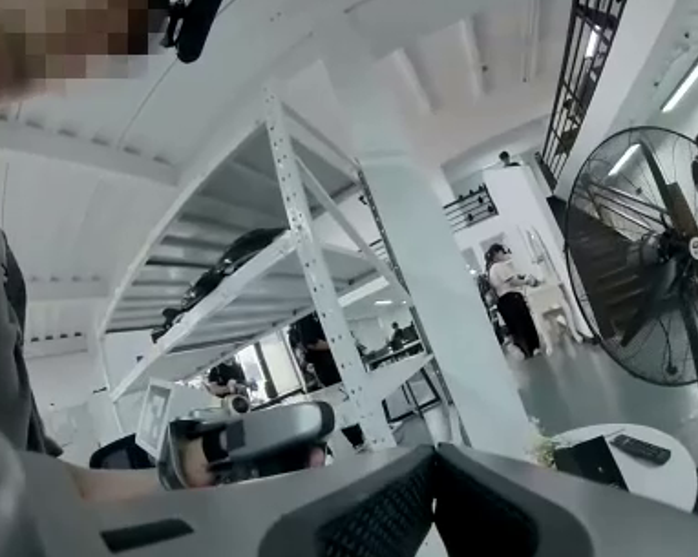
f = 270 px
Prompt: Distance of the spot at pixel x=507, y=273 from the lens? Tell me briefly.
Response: The depth of the spot at pixel x=507, y=273 is 304 centimetres.

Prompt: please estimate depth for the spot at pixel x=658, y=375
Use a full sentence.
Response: The spot at pixel x=658, y=375 is at a depth of 40 centimetres.

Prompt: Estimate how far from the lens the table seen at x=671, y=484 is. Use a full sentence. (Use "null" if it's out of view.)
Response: The image puts the table seen at x=671, y=484 at a depth of 18 centimetres.

